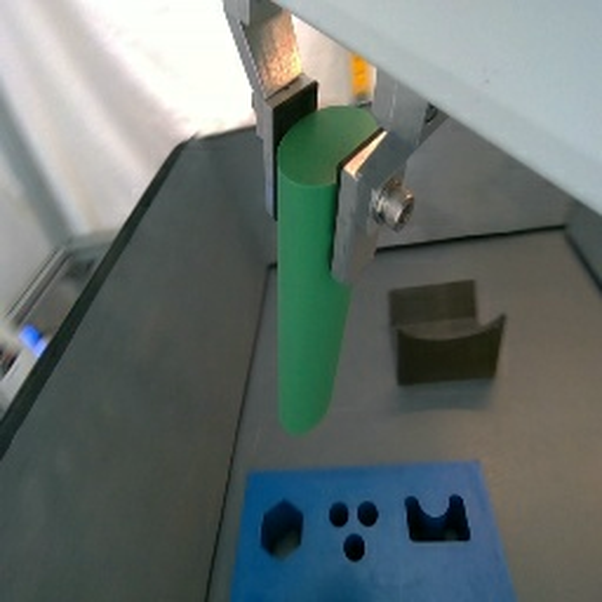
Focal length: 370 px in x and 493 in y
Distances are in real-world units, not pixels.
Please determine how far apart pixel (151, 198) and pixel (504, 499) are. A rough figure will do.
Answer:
54 cm
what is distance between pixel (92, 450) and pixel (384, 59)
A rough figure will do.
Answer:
38 cm
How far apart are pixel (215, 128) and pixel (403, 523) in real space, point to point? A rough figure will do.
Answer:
69 cm
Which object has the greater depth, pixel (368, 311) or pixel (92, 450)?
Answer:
pixel (368, 311)
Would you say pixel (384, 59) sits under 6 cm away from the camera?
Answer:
no
